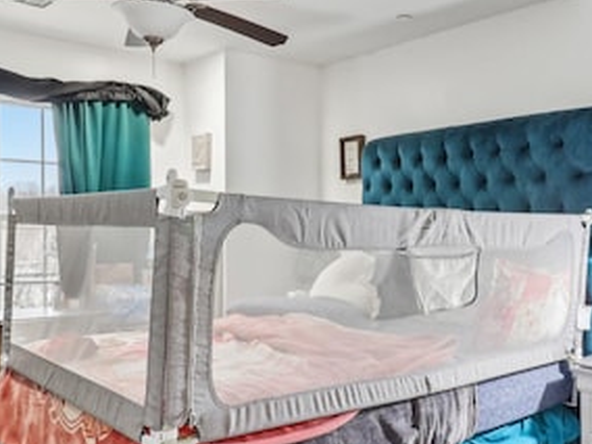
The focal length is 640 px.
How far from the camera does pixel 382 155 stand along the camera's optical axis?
4174mm

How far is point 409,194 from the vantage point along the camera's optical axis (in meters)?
3.98

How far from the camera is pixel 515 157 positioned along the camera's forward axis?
3.29m

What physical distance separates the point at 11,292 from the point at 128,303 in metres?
1.06

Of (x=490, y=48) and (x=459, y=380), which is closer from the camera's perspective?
(x=459, y=380)

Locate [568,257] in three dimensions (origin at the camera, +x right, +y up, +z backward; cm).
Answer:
(126, -16, -280)

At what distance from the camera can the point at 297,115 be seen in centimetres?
486

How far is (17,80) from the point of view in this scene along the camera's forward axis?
4.39 meters

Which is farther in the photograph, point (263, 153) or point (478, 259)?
point (263, 153)

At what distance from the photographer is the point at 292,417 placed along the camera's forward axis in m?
1.94

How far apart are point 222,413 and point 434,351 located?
2.89ft

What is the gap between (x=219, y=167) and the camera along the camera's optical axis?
4.66 m

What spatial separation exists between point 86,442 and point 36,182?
2944 mm

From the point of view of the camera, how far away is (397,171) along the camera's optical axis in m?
4.07

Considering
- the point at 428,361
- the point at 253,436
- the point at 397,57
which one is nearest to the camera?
the point at 253,436

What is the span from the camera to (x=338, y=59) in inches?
187

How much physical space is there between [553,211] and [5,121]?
349 centimetres

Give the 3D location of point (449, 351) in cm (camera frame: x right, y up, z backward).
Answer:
(59, -49, -239)

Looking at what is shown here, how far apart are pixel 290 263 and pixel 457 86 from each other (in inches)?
90.2

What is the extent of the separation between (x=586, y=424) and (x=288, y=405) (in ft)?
5.14

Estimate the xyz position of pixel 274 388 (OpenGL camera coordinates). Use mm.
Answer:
(-52, -497, -1960)

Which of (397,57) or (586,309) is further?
(397,57)

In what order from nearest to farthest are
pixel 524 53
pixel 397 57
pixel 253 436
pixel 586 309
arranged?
pixel 253 436 → pixel 586 309 → pixel 524 53 → pixel 397 57
